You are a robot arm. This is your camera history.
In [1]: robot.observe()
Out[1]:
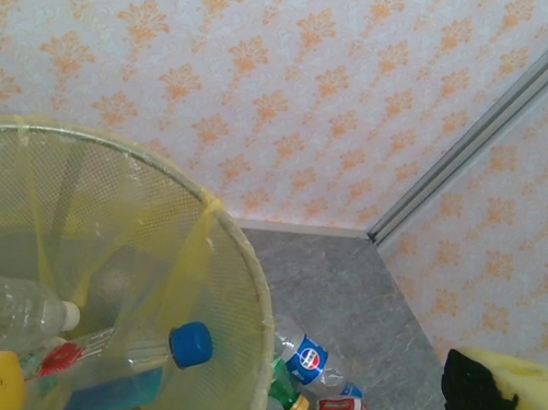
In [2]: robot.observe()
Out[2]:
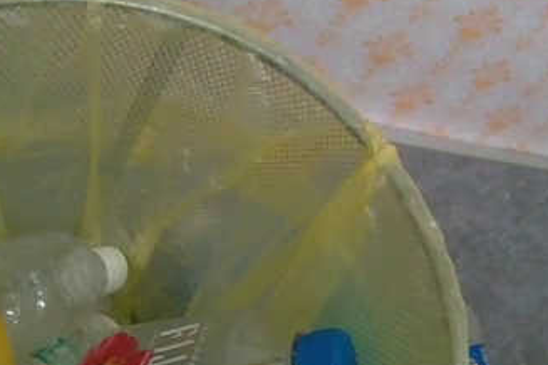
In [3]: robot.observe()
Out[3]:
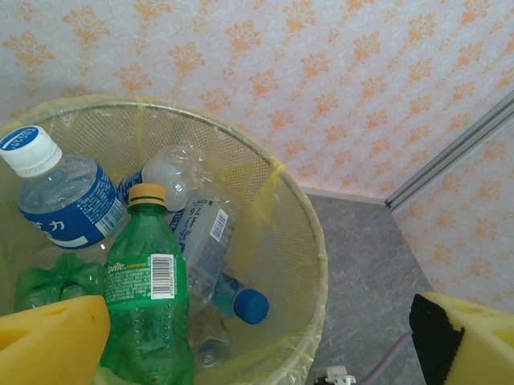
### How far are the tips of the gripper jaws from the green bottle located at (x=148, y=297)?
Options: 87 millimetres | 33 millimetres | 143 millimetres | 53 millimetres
143 millimetres

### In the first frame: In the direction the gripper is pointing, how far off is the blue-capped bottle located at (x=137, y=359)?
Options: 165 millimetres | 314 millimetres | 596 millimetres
165 millimetres

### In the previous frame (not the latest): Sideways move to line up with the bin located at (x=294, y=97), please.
Left: 17 millimetres

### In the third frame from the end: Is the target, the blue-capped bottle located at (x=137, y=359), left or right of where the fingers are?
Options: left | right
left

